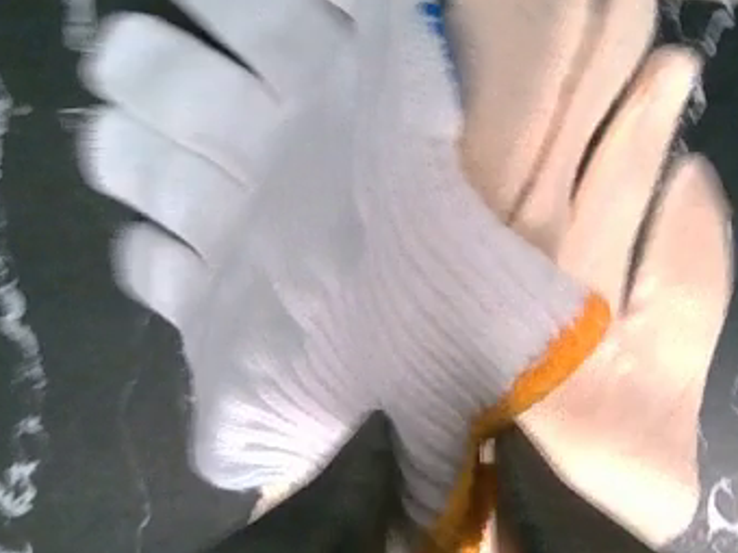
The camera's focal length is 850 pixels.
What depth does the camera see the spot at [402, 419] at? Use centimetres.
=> 13.3
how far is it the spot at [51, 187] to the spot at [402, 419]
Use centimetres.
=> 20.1
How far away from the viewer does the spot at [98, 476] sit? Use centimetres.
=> 31.5
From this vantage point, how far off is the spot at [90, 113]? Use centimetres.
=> 28.6
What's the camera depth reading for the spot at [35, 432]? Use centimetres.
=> 31.4
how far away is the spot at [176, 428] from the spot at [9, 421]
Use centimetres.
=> 6.2
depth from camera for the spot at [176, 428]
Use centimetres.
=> 30.6
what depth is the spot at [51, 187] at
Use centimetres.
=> 29.3
